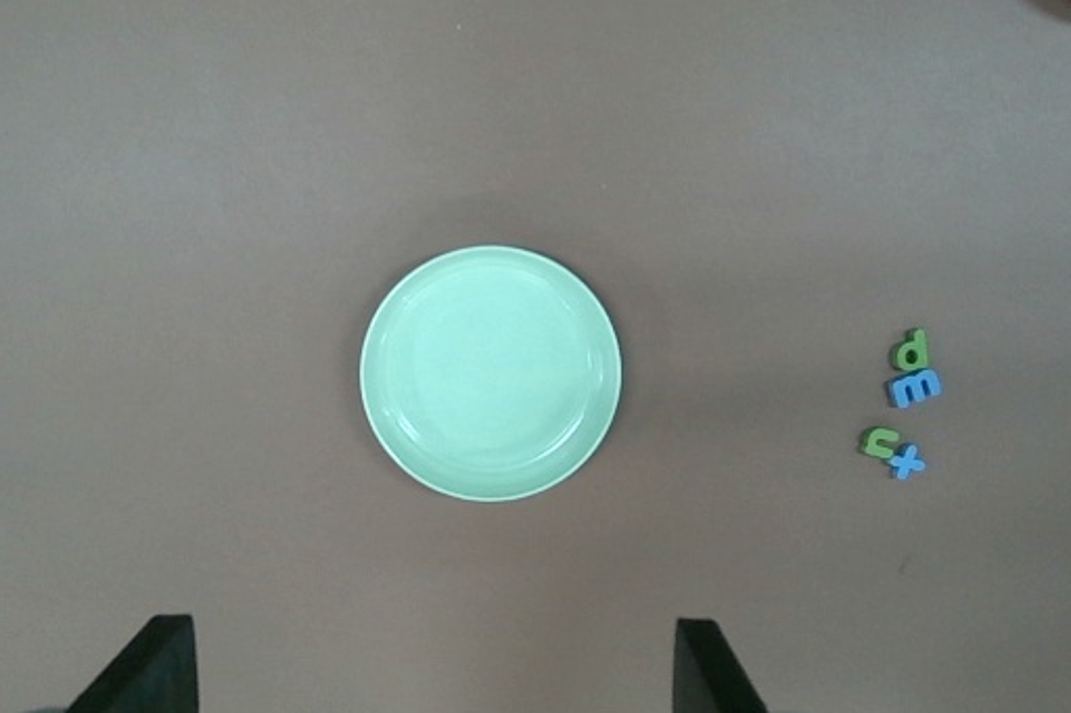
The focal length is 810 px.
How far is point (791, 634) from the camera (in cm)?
69.4
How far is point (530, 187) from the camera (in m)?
0.62
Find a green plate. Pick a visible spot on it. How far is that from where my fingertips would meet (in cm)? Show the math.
Where the fingertips would meet: pixel (434, 664), depth ≈ 16.4 cm
Green plate: pixel (490, 375), depth ≈ 64.4 cm
Forward = object depth − fingertip depth = 64.4 − 16.4 = 48.0 cm
Right of the fingertips ≈ 1.4 cm
Down from the fingertips ≈ -4.9 cm
Straight-line distance = √(forward² + right² + down²) = √(48.0² + 1.4² + (-4.9)²) = 48.3 cm
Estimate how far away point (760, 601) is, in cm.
68.8
